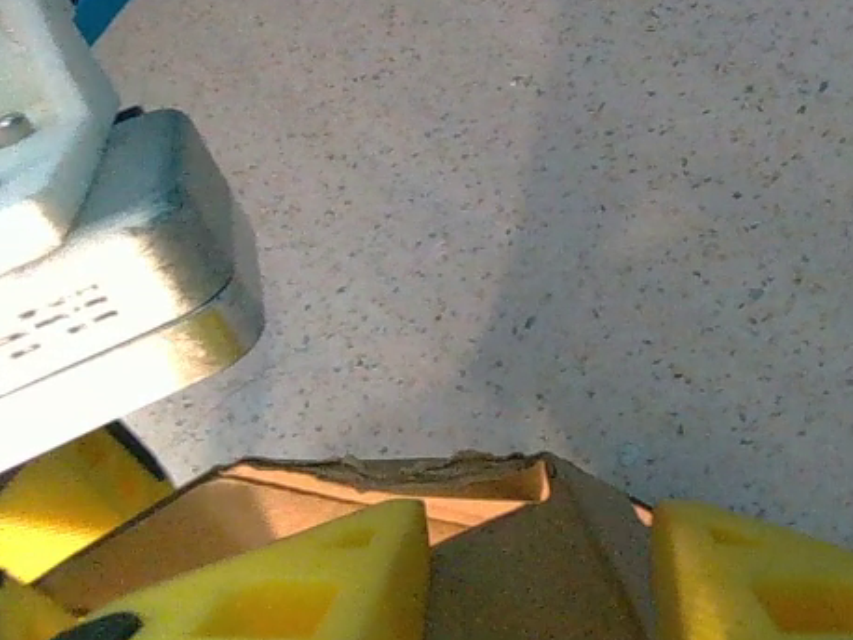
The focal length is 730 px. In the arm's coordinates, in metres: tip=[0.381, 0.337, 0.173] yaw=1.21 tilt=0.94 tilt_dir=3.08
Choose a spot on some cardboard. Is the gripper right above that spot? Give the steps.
Cardboard: at (539, 613)
Where the gripper would land: (559, 540)
Error right in the picture ~ -0.002 m
Error up in the picture ~ -0.009 m
Picture right, in the arm's axes = (cos(yaw), sin(yaw)) = (cos(1.21), sin(1.21)) = (0.353, 0.936)
Picture up, in the arm's axes = (-sin(yaw), cos(yaw)) = (-0.936, 0.353)
Move = error right * picture right + error up * picture up = -0.002 * (0.353, 0.936) + (-0.009) * (-0.936, 0.353) = (0.008, -0.005) m
Goal = tip + move = (0.381, 0.337) + (0.008, -0.005) = (0.389, 0.332) m
Distance to move = sqrt(0.008**2 + (-0.005)**2) = 0.009 m
Lined up (within 0.02 m)? 0.009 < 0.02, so yes
